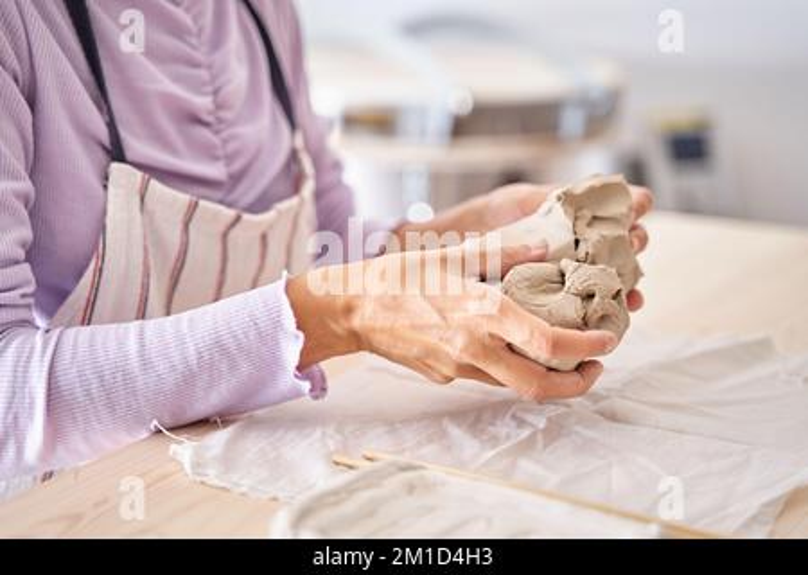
Range to the shirt cuff located at 313,372 (centimeters)?
=> It's roughly 85.5cm from the lens.
What's the range from the camera to the lump of gray clay located at 577,259 (centimeters)?
=> Somewhere near 88.8cm.
Camera-to-surface at 63,245 range (centimeters)?
=> Its depth is about 88.9cm.
Which sits in front relative to the camera, the surface at 550,419 or the surface at 794,342?
=> The surface at 550,419 is nearer the lens.
